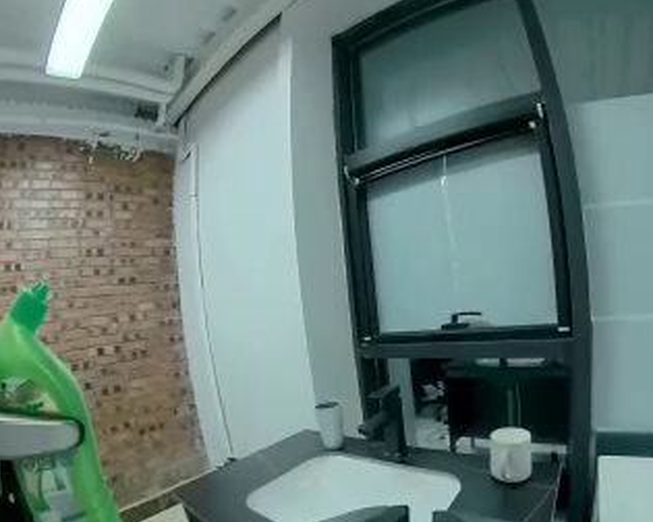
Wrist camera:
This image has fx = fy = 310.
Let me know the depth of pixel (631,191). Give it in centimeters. 74.6 centimeters
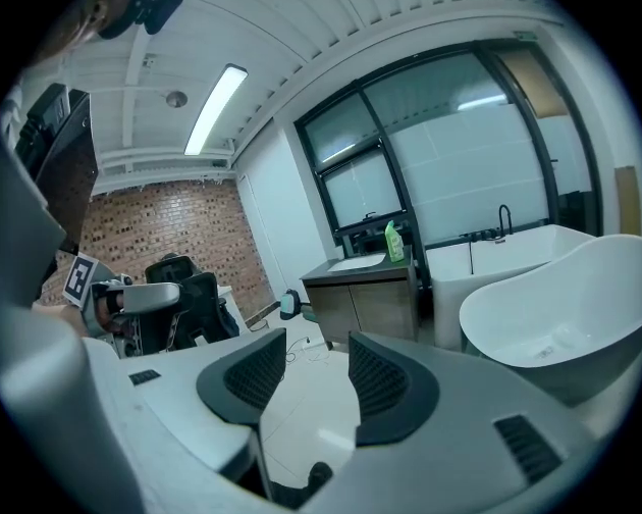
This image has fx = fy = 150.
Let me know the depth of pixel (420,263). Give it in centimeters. 148.7 centimeters
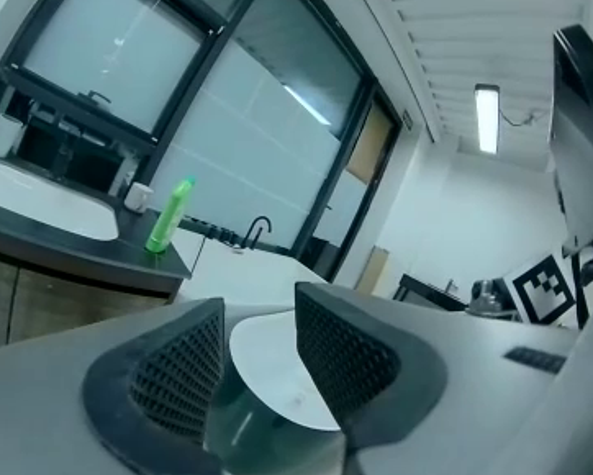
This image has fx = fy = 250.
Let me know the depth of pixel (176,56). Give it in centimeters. 102.2 centimeters
